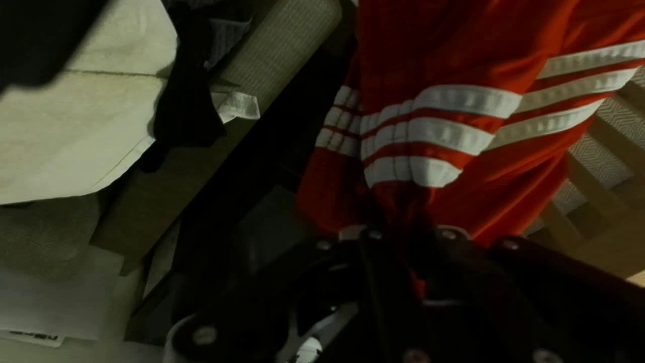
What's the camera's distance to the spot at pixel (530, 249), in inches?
4.6 inches

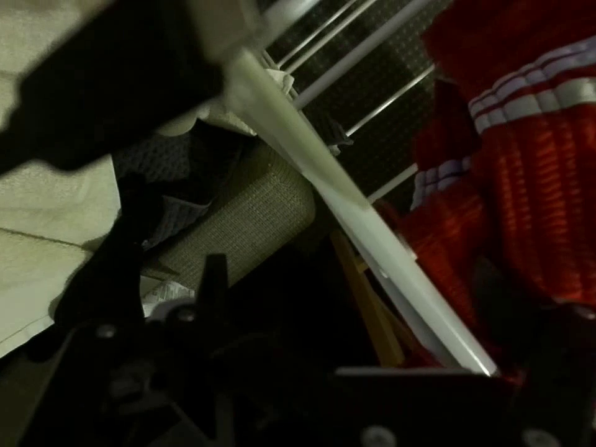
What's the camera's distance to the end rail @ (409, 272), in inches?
8.0 inches

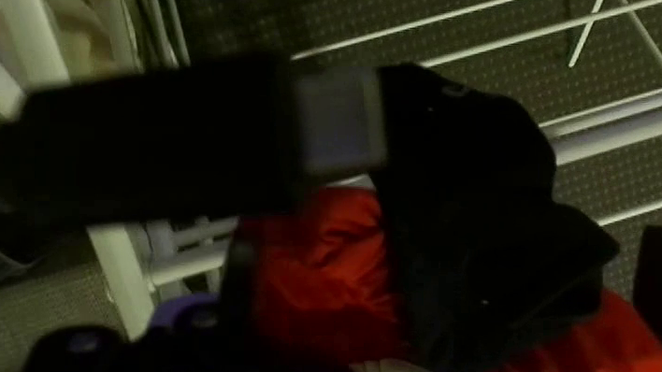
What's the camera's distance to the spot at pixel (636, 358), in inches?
13.5 inches

